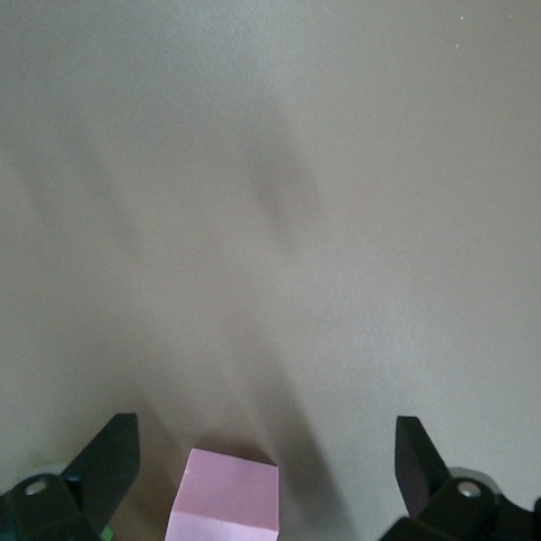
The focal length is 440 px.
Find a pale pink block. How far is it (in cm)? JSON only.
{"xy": [225, 502], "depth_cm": 25.9}
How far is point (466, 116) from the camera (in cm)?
26.0
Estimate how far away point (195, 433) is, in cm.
29.7
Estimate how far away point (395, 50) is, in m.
0.251
